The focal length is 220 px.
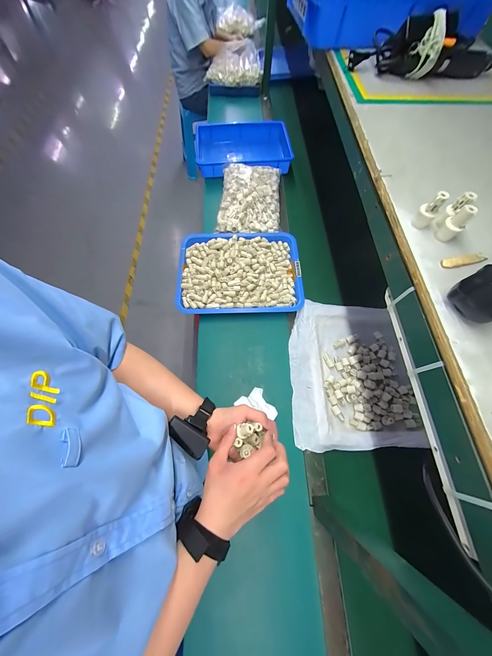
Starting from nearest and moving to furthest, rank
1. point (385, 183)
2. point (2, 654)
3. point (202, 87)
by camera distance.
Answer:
1. point (2, 654)
2. point (385, 183)
3. point (202, 87)

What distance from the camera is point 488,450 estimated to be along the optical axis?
0.680 ft

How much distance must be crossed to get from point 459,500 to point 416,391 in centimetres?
11.2

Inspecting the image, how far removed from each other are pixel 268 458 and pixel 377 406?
49.1cm

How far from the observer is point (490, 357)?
0.240m

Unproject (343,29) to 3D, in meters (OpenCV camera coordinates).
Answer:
(0.217, -0.664, 0.497)

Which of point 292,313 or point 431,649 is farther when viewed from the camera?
point 292,313

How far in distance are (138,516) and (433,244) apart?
485 millimetres

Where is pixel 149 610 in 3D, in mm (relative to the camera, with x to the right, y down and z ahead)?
(-93, 271, 214)

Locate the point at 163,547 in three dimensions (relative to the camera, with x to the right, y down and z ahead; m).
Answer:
(-0.092, 0.244, 0.249)

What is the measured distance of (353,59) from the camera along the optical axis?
0.466 meters

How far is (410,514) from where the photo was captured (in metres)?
0.481

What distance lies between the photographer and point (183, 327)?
1.421 metres

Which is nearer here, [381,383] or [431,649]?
[431,649]

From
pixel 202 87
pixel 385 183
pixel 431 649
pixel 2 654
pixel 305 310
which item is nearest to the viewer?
pixel 2 654

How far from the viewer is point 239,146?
1.156 meters

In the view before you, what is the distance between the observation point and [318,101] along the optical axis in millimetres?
1129

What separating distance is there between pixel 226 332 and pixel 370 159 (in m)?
0.540

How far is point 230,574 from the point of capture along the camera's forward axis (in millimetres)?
534

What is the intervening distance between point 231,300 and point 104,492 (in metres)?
0.612

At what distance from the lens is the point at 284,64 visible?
1.306 metres

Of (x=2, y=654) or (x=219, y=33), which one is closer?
(x=2, y=654)

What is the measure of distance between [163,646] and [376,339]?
30.79 inches
